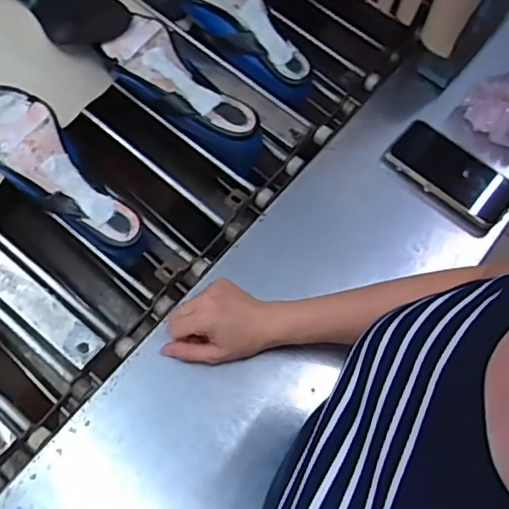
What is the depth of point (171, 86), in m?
0.700
